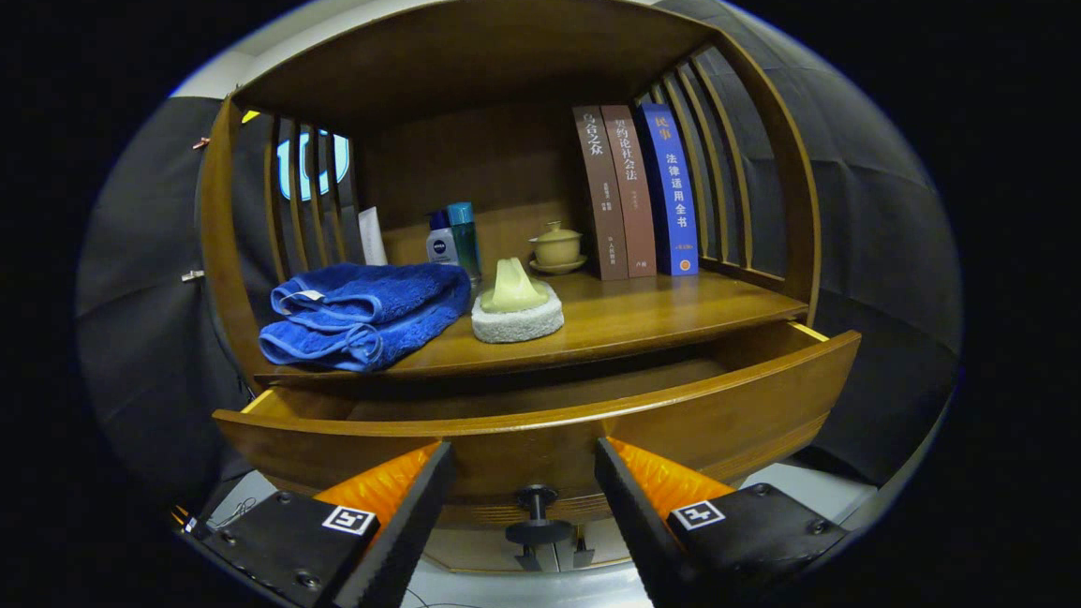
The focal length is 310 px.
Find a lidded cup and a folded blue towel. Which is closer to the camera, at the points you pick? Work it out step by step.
Lidded cup: pixel (557, 247), depth ~ 41.1 cm
Folded blue towel: pixel (362, 315), depth ~ 22.1 cm
Compare the depths: 22.1 < 41.1
Closer to the camera: folded blue towel
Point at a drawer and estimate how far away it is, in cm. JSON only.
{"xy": [703, 422], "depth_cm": 12.7}
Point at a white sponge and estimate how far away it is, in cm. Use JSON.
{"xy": [517, 320], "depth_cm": 21.8}
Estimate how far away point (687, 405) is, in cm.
12.4
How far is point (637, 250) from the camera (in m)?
0.352
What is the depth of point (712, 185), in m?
0.291
